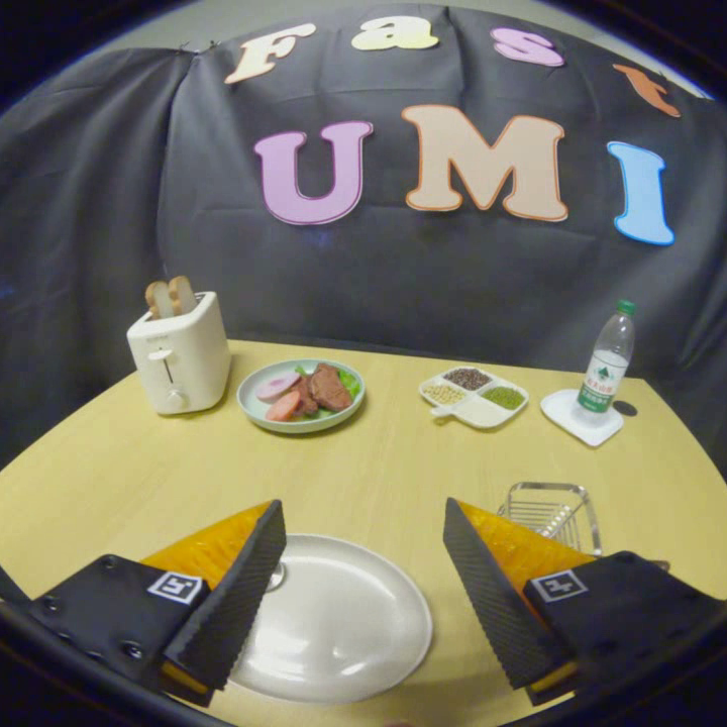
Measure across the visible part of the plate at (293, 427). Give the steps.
Physical span ~ 21.1 cm
Opposite edges: (237, 396), (365, 396)
Span in the image = 365 - 237 = 128 px
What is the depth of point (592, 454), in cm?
38.1
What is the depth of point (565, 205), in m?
0.509
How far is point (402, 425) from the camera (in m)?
0.468
